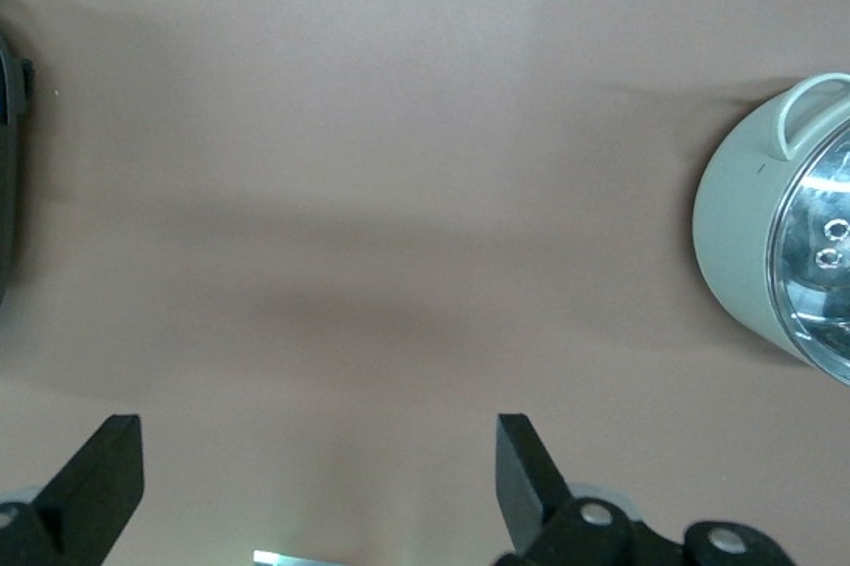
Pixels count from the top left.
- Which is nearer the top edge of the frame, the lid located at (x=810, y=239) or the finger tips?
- The lid located at (x=810, y=239)
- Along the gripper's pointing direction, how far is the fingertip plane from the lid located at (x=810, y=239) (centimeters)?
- About 27.6 centimeters
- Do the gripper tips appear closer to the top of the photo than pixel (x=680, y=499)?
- Yes
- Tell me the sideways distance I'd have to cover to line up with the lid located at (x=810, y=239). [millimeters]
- Right 342 millimeters
